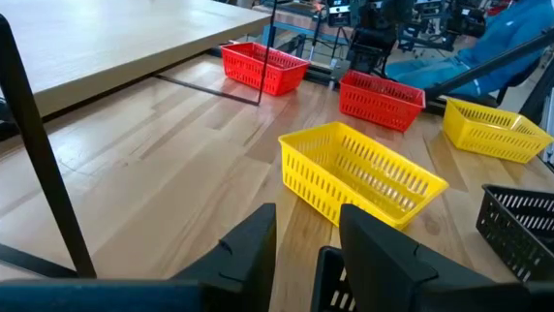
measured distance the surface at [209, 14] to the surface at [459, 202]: 395 mm
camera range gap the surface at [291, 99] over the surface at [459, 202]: 202 mm
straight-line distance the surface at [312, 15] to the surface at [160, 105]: 1440 mm
